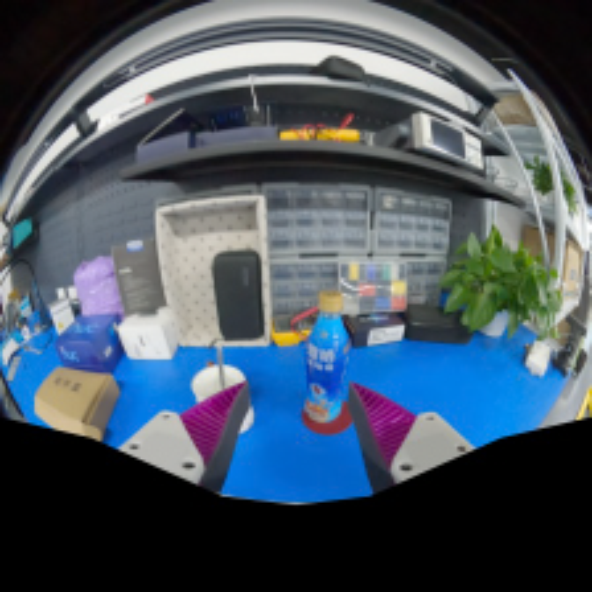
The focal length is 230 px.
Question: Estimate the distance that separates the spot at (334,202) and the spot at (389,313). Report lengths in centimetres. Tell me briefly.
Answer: Best guess: 32.9cm.

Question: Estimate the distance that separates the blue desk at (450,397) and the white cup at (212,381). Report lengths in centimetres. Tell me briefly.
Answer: Best guess: 45.4cm.

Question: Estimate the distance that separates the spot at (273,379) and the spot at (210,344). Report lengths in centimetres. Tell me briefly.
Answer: Best guess: 20.2cm.

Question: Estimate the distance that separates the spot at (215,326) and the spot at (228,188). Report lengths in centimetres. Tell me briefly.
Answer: Best guess: 36.7cm.

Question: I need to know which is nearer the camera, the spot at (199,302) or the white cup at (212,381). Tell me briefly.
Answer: Looks like the white cup at (212,381).

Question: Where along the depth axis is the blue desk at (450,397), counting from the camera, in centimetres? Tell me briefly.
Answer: Roughly 35.5cm.

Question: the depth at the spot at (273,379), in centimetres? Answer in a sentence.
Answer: The depth is 44.9cm.

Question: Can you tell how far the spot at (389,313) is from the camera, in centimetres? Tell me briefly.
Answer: Close to 59.6cm.

